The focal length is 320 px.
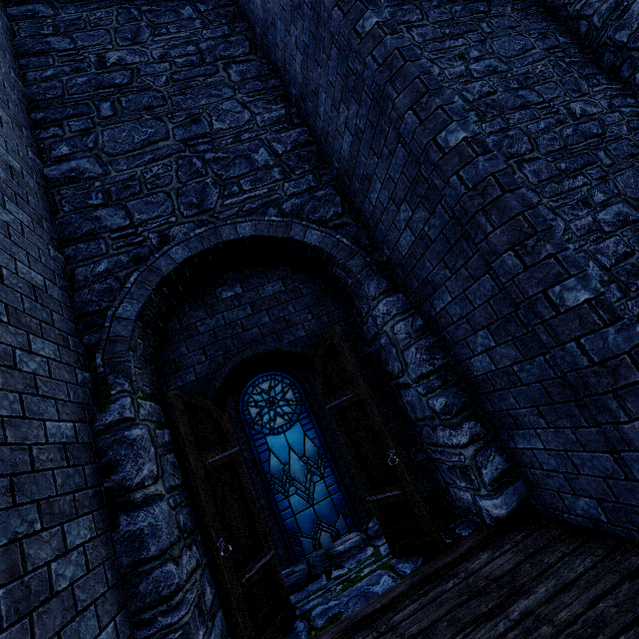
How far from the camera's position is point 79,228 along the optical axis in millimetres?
3916

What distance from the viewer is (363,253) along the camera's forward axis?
4.10 meters

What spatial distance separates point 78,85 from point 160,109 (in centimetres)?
127

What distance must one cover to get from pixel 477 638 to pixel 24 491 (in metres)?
3.09

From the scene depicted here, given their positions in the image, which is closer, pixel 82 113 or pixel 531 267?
pixel 531 267

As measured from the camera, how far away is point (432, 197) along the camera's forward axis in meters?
2.89

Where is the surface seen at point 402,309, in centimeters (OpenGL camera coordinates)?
(97, 12, -370)

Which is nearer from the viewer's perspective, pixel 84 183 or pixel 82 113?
pixel 84 183

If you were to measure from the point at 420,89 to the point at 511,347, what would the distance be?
2.31 m

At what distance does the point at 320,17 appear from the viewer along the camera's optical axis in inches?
137

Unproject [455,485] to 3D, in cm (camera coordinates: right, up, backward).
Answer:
(154, -187, -360)

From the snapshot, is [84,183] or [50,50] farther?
[50,50]

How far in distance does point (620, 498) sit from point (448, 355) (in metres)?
1.71

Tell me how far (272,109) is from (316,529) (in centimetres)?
703

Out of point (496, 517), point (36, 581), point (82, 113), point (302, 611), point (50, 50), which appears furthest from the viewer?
point (50, 50)

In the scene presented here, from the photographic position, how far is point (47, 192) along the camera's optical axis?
4016 millimetres

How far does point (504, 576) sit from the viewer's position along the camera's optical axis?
256 cm

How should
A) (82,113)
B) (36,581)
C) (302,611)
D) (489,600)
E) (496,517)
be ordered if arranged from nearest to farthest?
(36,581), (489,600), (496,517), (302,611), (82,113)

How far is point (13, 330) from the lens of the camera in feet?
8.09

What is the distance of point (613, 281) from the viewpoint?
175 inches

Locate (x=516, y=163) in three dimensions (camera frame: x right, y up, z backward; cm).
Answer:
(312, 247, -506)

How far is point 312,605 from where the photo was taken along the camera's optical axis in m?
3.48

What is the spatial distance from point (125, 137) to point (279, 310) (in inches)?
127
